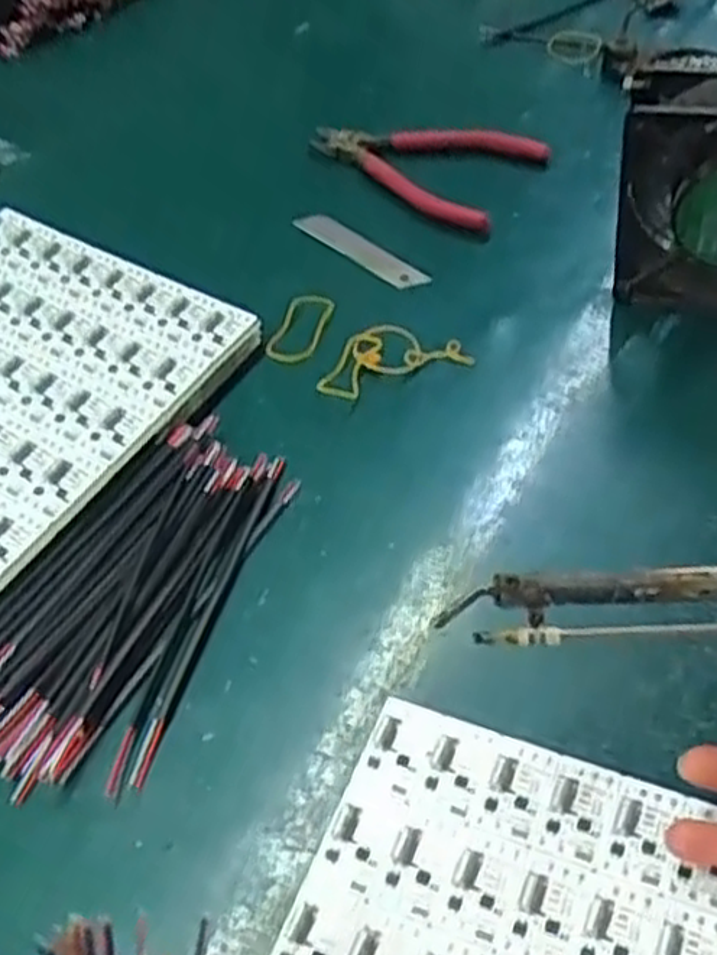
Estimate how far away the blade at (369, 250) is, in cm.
60.6
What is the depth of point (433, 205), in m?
0.637
